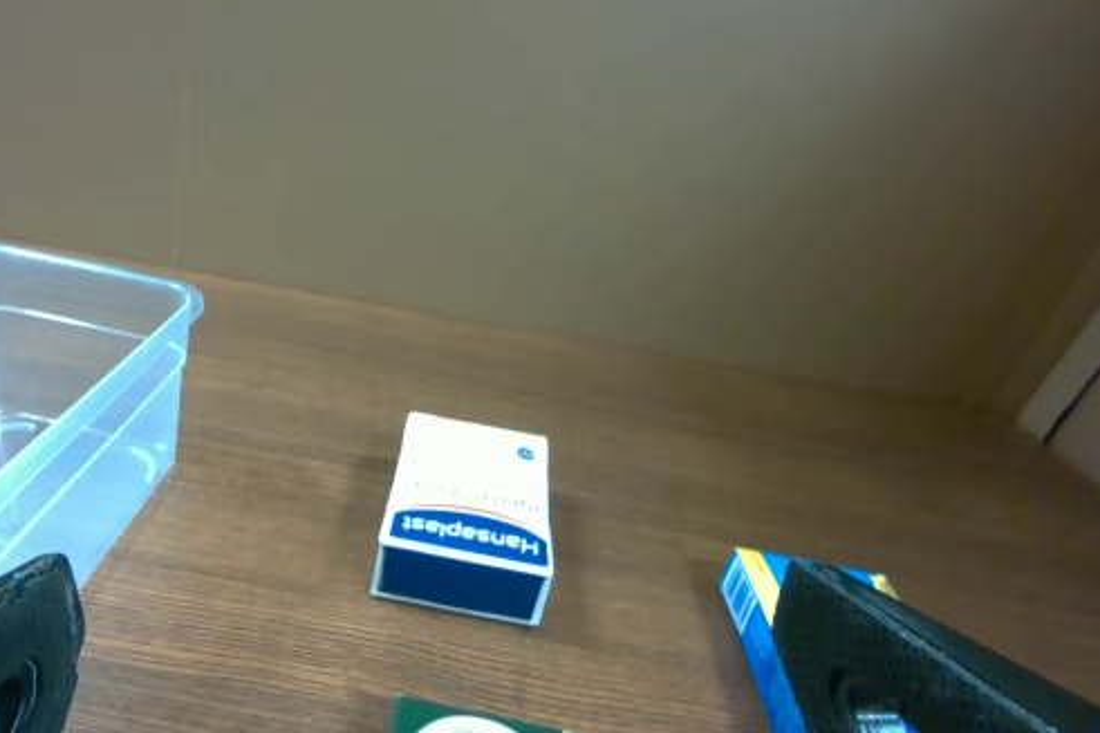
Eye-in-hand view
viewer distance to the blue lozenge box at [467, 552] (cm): 32.3
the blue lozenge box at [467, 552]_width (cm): 7.7
